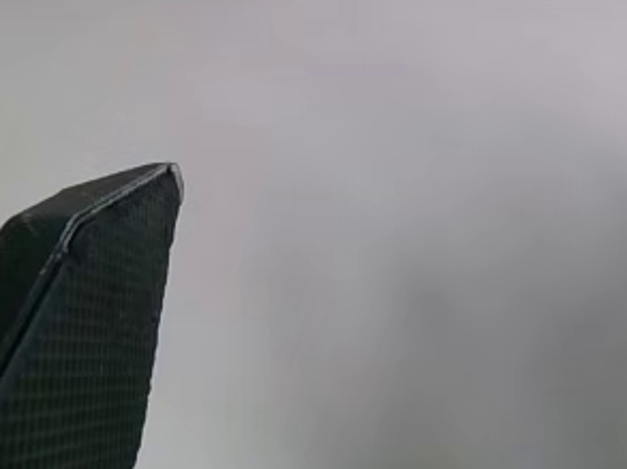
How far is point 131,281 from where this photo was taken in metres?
0.090

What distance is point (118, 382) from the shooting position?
0.086m

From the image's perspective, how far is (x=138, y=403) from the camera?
9.2 centimetres

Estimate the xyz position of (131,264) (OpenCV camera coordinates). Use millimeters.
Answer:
(-18, 3, 90)

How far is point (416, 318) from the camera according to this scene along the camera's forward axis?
182 millimetres

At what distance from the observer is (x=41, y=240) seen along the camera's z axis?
75 millimetres

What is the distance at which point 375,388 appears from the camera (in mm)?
174

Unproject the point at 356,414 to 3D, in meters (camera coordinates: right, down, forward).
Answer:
(0.009, 0.035, 0.172)

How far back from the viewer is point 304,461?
16.7 centimetres

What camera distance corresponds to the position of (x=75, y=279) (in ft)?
0.248

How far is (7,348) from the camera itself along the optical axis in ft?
0.217

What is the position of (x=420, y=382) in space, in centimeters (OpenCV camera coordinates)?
(2.2, 3.0, 17.5)
